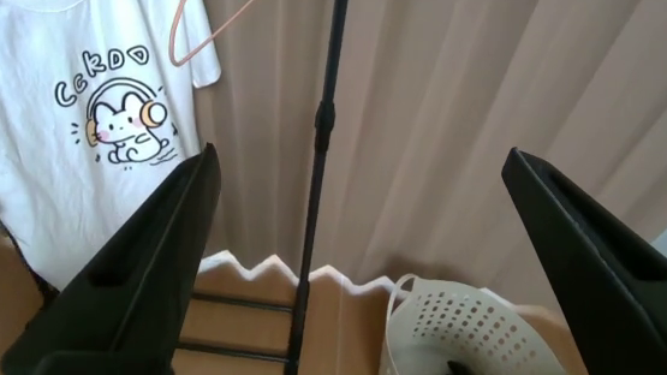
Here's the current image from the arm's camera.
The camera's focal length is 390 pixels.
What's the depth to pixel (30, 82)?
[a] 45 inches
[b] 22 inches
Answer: [b] 22 inches
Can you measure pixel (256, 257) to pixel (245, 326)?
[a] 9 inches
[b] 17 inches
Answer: [a] 9 inches
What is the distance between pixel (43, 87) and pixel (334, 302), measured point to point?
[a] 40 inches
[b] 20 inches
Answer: [a] 40 inches
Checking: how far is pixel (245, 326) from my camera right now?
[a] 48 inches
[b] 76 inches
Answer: [a] 48 inches
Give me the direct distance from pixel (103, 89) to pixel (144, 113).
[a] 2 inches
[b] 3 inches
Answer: [b] 3 inches
